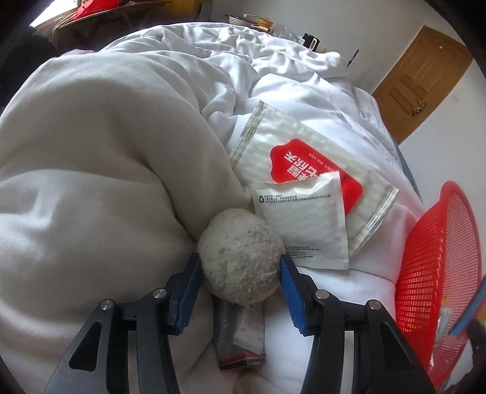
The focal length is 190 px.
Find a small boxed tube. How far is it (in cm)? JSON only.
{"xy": [243, 336], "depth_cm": 11.0}
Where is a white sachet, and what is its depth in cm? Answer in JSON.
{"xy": [304, 224], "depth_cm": 13.2}
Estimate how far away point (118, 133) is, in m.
0.090
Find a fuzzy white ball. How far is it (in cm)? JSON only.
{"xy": [239, 256], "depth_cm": 10.4}
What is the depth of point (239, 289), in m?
0.102
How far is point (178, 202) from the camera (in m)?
0.127
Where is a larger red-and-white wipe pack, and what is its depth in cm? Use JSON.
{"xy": [313, 169], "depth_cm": 13.0}
